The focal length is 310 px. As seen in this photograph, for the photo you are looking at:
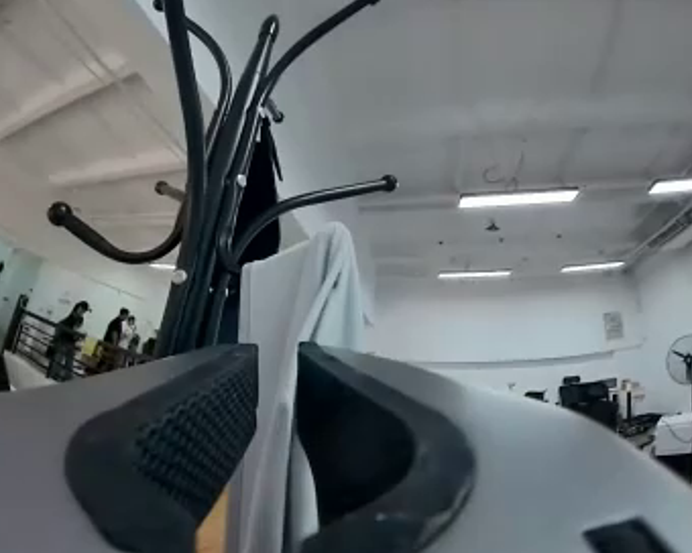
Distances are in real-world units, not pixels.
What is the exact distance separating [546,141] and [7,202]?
832.9 cm

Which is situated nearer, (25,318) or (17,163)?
(17,163)

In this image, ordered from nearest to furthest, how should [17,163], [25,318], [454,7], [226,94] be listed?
[226,94]
[454,7]
[17,163]
[25,318]

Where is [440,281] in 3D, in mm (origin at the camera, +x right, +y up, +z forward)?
(1846, -132, 6210)

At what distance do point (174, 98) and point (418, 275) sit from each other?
224.38 inches

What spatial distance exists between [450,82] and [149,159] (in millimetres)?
3889

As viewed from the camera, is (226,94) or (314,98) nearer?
(226,94)

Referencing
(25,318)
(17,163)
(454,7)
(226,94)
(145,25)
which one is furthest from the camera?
(25,318)

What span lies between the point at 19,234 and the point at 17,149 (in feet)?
5.400

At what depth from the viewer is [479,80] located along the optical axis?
2443 mm

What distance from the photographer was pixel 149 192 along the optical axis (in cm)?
425.8

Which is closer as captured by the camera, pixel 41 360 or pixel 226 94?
pixel 226 94

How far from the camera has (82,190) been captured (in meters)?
4.224

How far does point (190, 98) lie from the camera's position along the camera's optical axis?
6.67 inches

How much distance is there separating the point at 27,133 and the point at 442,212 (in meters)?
6.480

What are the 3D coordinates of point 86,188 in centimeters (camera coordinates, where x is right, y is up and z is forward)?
(-463.1, 137.3, 415.5)

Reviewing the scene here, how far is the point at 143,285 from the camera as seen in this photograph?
5815 millimetres

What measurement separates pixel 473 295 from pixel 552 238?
1736 mm

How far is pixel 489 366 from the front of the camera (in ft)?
18.858

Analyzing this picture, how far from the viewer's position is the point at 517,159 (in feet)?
11.178

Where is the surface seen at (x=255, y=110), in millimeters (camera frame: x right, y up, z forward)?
(-90, 170, 277)

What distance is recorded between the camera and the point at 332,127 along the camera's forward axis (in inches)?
114.83

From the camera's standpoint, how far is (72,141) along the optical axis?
309.7cm
